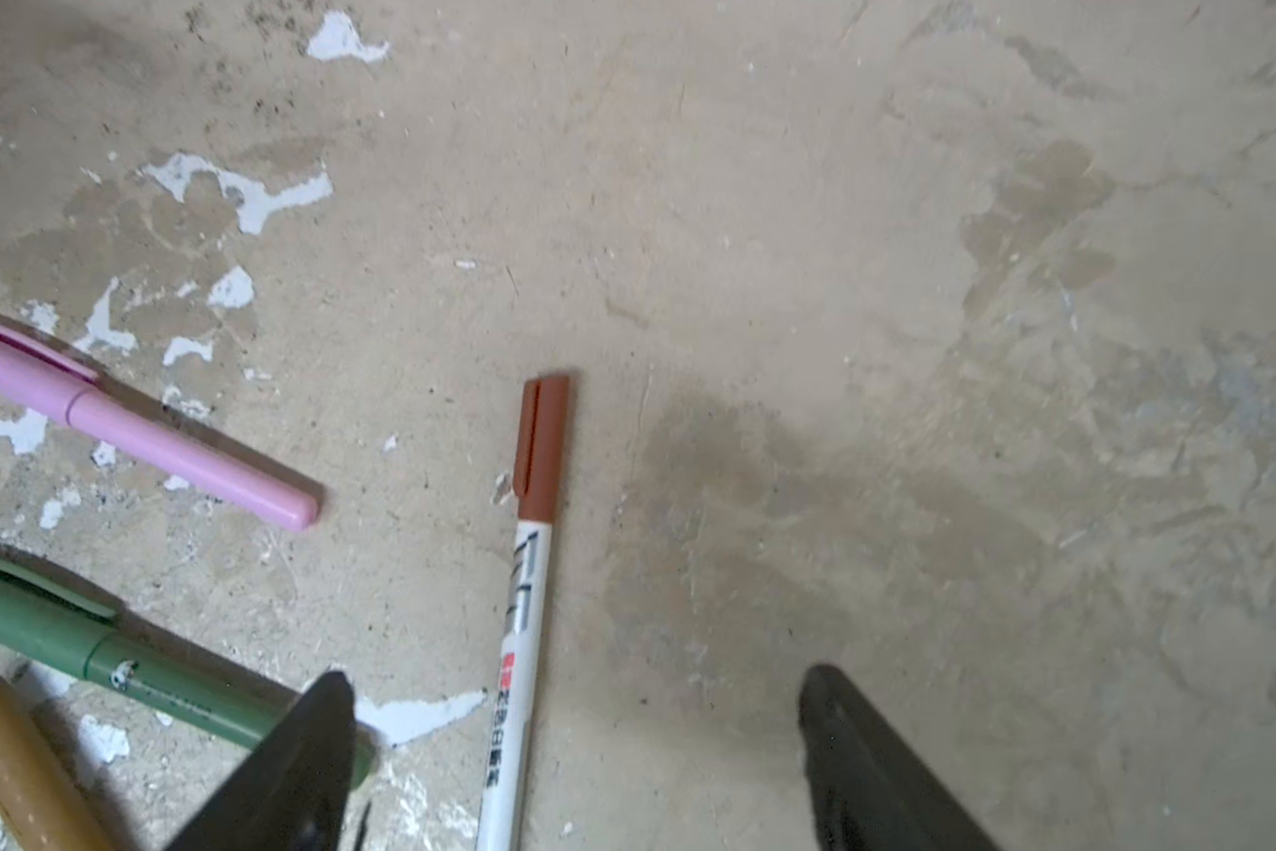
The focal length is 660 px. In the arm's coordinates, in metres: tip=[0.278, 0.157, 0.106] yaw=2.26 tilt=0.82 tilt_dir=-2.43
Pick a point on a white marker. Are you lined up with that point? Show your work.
White marker: pixel (521, 665)
Going straight down, the gripper lands at: (585, 657)
Offset right in the image ≈ -0.018 m
Offset up in the image ≈ -0.001 m
Image right, in the arm's axes = (cos(yaw), sin(yaw)) = (cos(2.26), sin(2.26)) = (-0.636, 0.772)
Image up, in the arm's axes = (-sin(yaw), cos(yaw)) = (-0.772, -0.636)
Move = offset right * image right + offset up * image up = -0.018 * (-0.636, 0.772) + (-0.001) * (-0.772, -0.636) = (0.012, -0.013) m
New position = tip + move = (0.278, 0.157) + (0.012, -0.013) = (0.290, 0.144) m
Distance to move = sqrt(0.012^2 + (-0.013)^2) = 0.018 m
Lined up (within 0.02 m)? 0.018 < 0.02, so yes
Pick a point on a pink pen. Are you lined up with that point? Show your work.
Pink pen: pixel (126, 422)
Going straight down, the gripper lands at: (585, 657)
Offset right in the image ≈ -0.138 m
Offset up in the image ≈ 0.061 m
Image right, in the arm's axes = (cos(yaw), sin(yaw)) = (cos(2.26), sin(2.26)) = (-0.636, 0.772)
Image up, in the arm's axes = (-sin(yaw), cos(yaw)) = (-0.772, -0.636)
Move = offset right * image right + offset up * image up = -0.138 * (-0.636, 0.772) + 0.061 * (-0.772, -0.636) = (0.041, -0.145) m
New position = tip + move = (0.278, 0.157) + (0.041, -0.145) = (0.319, 0.012) m
Distance to move = sqrt(0.041^2 + (-0.145)^2) = 0.151 m
Lined up (within 0.02 m)? 0.151 >= 0.02, so no
